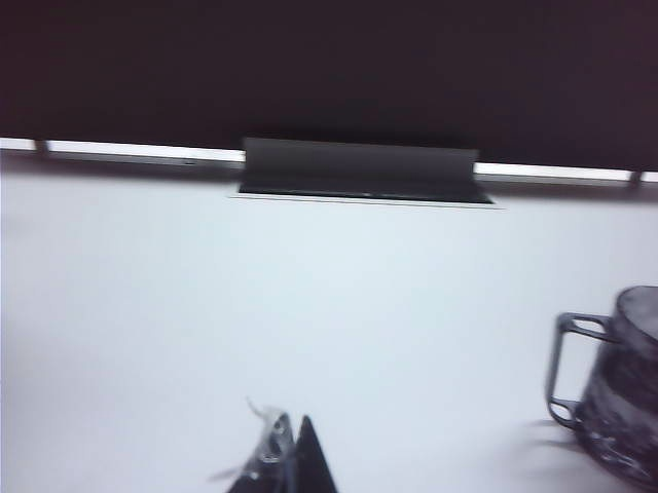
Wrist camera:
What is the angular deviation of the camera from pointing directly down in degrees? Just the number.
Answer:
62
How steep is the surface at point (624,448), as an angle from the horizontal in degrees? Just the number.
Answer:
90
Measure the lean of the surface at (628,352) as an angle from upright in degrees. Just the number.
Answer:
2
